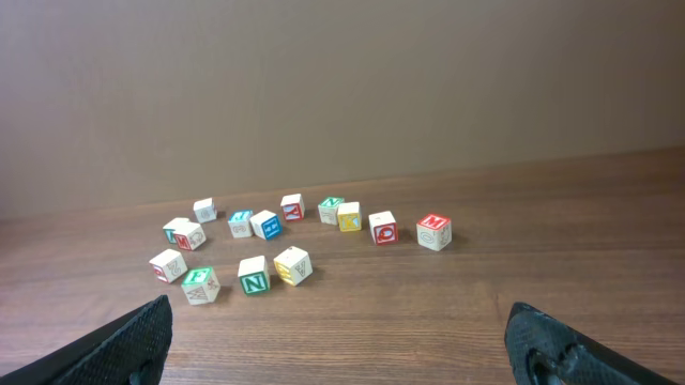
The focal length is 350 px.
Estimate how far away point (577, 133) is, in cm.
54.4
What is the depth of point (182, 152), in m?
0.66
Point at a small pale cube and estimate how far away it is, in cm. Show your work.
Position in the image: (200, 285)
Opposite edges: (193, 269), (207, 301)
Apparent span = sqrt((207 - 193)^2 + (301 - 269)^2) = 35 px
True span ≈ 4.1 cm
Depth = focal length * true span / apparent span = 350 * 4.1 / 35 = 41.0 cm
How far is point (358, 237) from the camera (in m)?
0.46
